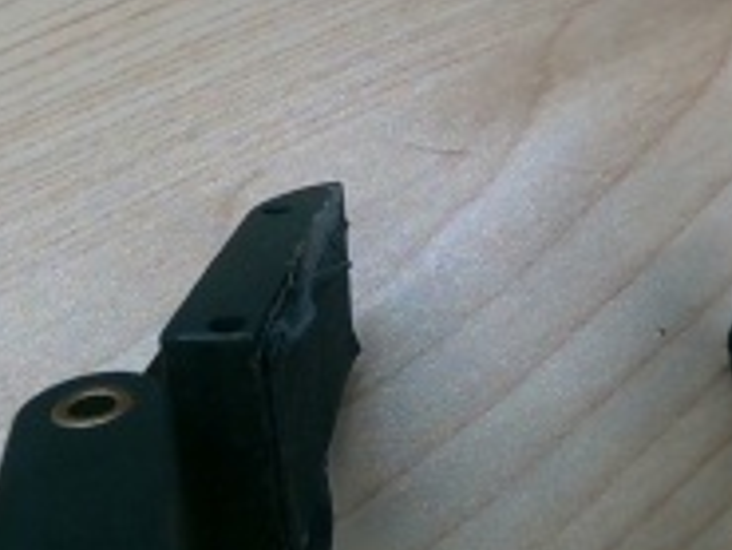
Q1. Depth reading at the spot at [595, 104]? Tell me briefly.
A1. About 12.2 centimetres.

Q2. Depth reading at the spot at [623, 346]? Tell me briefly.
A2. About 10.5 centimetres.

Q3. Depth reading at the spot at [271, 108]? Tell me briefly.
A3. About 12.8 centimetres.

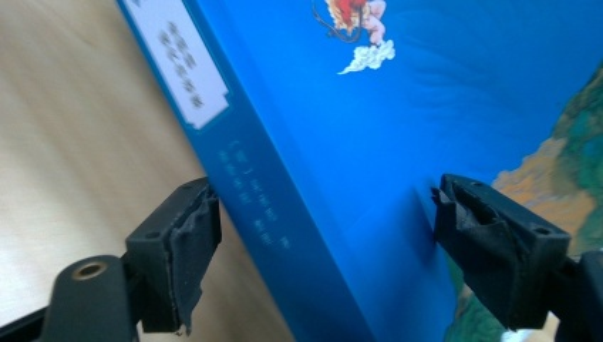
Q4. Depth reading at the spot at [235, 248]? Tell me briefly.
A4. About 12.8 centimetres.

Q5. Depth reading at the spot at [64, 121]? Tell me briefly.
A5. About 13.6 centimetres.

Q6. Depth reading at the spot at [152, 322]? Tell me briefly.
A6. About 6.4 centimetres.

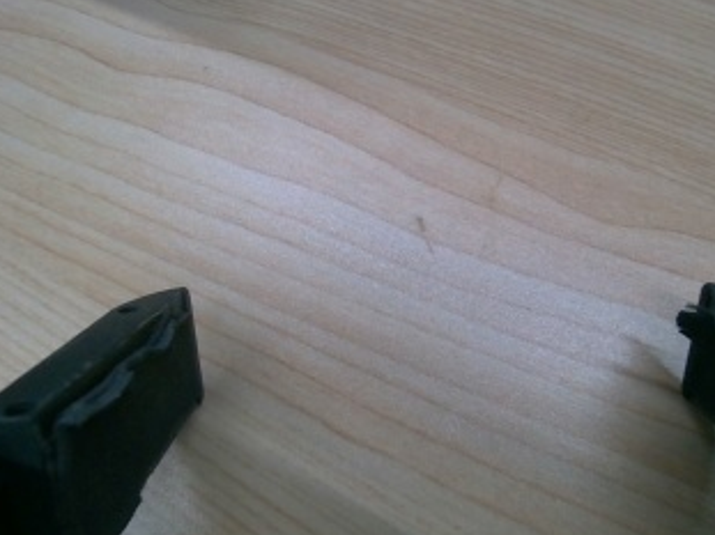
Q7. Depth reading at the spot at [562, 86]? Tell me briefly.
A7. About 12.7 centimetres.

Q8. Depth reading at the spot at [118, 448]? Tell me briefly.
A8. About 6.4 centimetres.

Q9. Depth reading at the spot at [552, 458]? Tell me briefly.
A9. About 8.7 centimetres.

